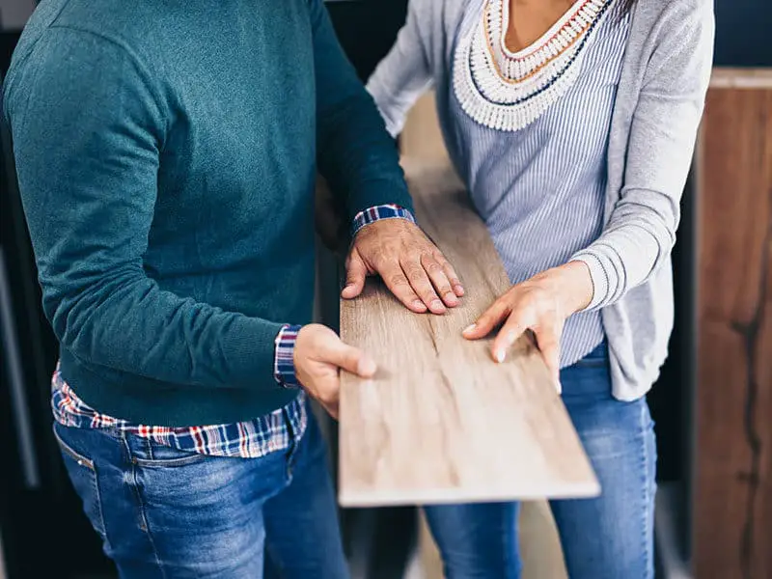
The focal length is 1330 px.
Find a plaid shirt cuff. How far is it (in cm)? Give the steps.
Location: (286, 356)
Edges: (285, 387), (287, 324)
Span in pixels = sqrt((287 - 285)^2 + (387 - 324)^2) = 63 px
True span ≈ 6.8 cm
Depth = focal length * true span / span in pixels = 1330 * 6.8 / 63 = 143.6 cm
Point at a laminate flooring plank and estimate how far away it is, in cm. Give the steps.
Location: (452, 387)
Edges: (411, 181), (472, 500)
Span in pixels = sqrt((472 - 411)^2 + (500 - 181)^2) = 325 px
True span ≈ 32.1 cm
Depth = focal length * true span / span in pixels = 1330 * 32.1 / 325 = 131.4 cm
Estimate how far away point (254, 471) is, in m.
1.662
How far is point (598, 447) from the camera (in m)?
1.774
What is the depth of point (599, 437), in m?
1.775
